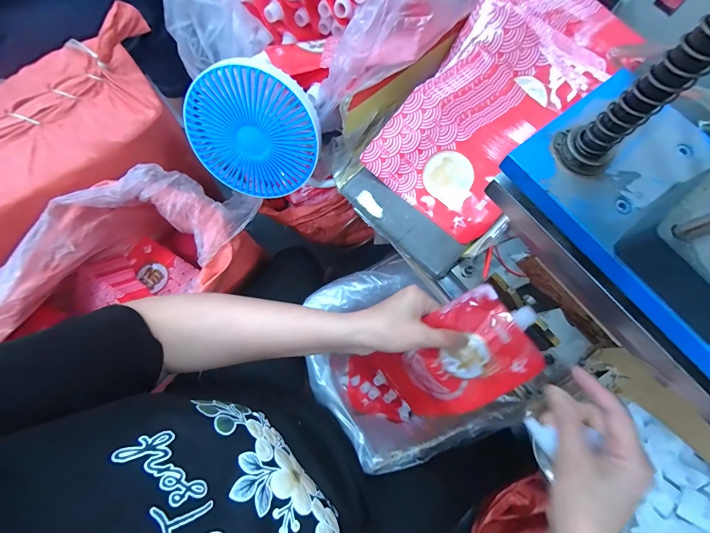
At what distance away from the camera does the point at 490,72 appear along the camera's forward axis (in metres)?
0.417

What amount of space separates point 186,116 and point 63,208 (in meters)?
0.207

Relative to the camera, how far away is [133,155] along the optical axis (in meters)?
0.479

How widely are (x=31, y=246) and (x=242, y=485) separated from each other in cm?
41.9

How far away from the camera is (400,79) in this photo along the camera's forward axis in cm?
41.6

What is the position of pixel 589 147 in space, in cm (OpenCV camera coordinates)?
(13.9, -7.0, 18.9)

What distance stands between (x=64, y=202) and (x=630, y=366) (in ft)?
2.315

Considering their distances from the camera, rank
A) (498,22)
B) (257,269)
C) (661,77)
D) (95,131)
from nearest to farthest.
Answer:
1. (661,77)
2. (498,22)
3. (95,131)
4. (257,269)

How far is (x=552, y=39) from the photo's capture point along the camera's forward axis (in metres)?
0.394

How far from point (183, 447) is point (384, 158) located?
1.189 ft

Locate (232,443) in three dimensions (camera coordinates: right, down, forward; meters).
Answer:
(-0.085, 0.122, 0.220)

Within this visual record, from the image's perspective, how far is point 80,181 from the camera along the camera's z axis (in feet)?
1.485

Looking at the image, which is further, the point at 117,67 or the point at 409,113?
the point at 117,67

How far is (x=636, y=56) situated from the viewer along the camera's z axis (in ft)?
1.217

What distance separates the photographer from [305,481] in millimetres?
245

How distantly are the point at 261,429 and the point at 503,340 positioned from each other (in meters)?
0.248

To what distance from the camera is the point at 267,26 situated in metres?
0.472

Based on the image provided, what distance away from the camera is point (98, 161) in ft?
1.465

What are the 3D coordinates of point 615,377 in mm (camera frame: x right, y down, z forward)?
(296, 125, 362)

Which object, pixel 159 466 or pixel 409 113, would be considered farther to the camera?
pixel 409 113

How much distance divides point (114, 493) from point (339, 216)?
588 millimetres

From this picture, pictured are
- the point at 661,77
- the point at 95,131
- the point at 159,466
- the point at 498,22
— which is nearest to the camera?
the point at 661,77

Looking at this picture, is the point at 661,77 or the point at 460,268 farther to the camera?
the point at 460,268
